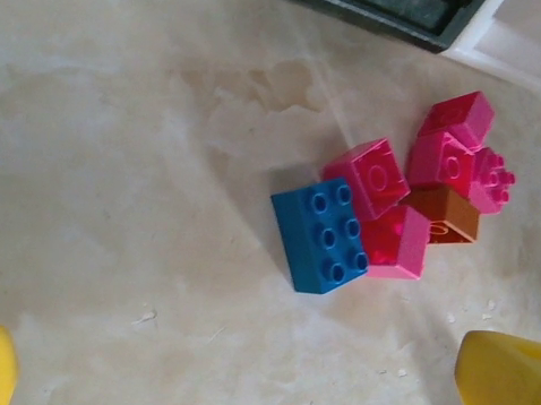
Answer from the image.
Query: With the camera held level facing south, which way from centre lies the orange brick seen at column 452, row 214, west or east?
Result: West.
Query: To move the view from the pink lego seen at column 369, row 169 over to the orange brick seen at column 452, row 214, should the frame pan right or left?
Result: Right.
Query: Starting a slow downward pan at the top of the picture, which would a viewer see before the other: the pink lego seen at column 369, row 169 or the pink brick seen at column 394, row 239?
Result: The pink lego.
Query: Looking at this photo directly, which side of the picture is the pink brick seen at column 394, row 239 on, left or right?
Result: Right.
